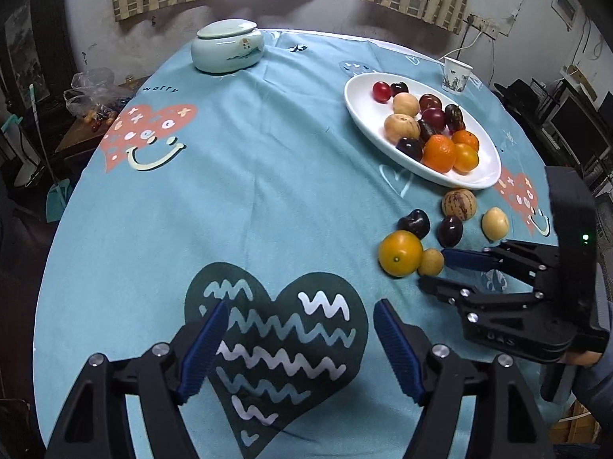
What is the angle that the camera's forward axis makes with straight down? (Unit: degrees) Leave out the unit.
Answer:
29
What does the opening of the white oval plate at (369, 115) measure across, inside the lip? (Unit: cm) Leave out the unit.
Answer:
24
